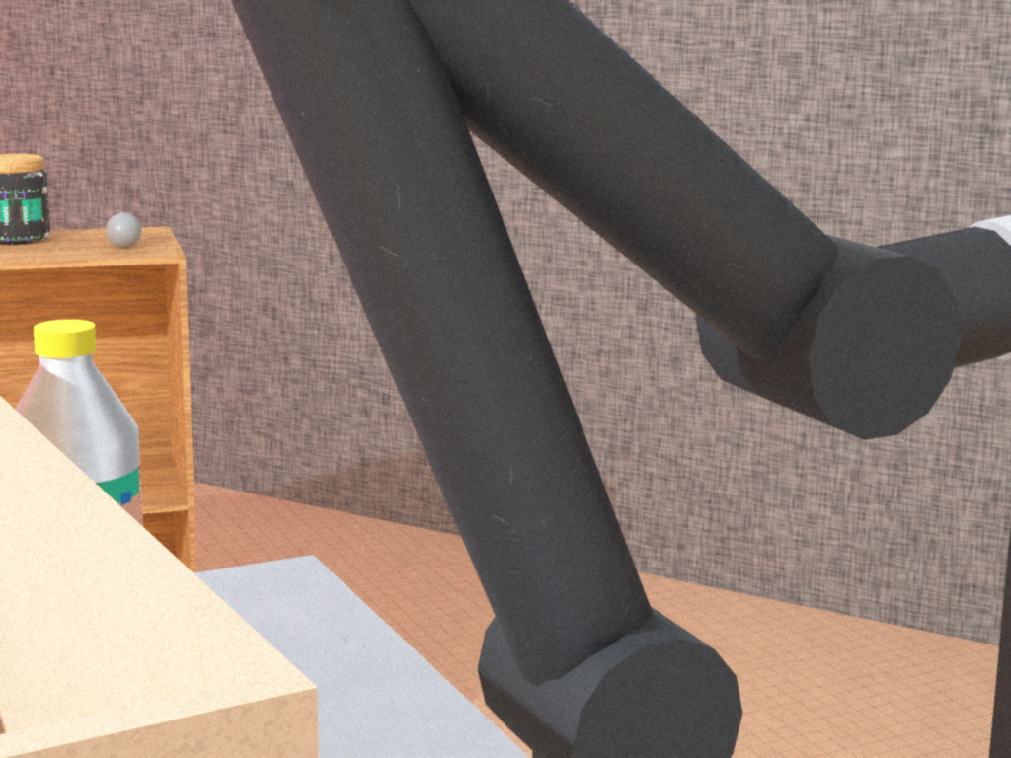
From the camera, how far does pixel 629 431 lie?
351.3 centimetres

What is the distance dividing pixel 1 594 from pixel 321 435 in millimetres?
3355

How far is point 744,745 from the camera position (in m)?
2.805

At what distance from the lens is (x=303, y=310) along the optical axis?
3.861 m

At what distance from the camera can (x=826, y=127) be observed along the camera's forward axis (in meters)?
3.166

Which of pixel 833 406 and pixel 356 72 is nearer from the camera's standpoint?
pixel 356 72

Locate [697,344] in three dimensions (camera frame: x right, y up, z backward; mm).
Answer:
(389, 69, -3394)

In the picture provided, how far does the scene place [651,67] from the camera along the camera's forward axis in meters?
3.314

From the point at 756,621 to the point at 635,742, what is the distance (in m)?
2.851

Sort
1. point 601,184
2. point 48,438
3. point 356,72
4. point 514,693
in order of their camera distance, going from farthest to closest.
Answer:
point 48,438
point 514,693
point 601,184
point 356,72

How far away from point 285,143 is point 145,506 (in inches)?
73.70

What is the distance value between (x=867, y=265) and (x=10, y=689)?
324 millimetres

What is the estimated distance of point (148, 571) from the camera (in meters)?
0.421

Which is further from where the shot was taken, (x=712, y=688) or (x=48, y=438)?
(x=48, y=438)

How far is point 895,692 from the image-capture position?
9.889ft

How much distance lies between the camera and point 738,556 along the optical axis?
135.84 inches

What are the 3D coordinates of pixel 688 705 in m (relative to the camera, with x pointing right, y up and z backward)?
(0.059, -0.105, -0.540)

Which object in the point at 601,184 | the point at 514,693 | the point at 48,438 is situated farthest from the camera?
the point at 48,438

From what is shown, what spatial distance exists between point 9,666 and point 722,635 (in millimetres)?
2776

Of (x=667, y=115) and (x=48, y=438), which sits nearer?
(x=667, y=115)

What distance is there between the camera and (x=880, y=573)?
10.850 ft

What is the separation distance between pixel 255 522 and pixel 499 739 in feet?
10.159

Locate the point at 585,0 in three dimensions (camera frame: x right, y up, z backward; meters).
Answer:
(0.161, 0.757, -3.351)
